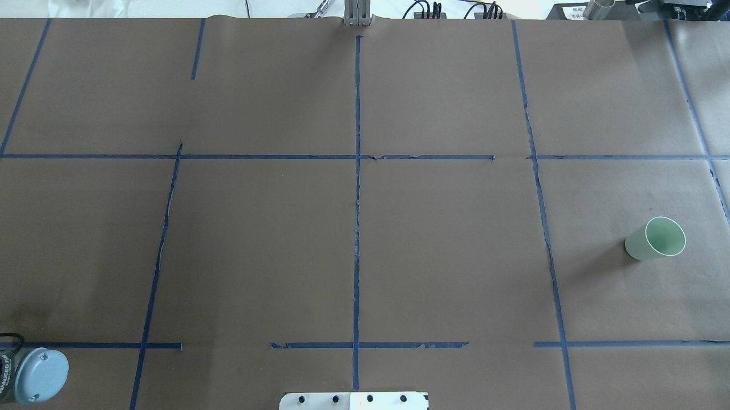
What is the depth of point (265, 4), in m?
1.202
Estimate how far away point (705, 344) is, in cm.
76.4
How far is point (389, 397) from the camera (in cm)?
71.2
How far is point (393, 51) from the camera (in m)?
1.007
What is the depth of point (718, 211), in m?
0.858
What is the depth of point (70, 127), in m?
0.924
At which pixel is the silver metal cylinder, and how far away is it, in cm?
(595, 9), 107.7 cm
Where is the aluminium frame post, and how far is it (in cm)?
(357, 12), 99.0 cm
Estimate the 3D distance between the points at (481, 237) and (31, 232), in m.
0.942
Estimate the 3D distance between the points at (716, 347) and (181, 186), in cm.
112.8
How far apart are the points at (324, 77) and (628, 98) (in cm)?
74.3
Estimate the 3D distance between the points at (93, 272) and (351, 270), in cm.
51.9
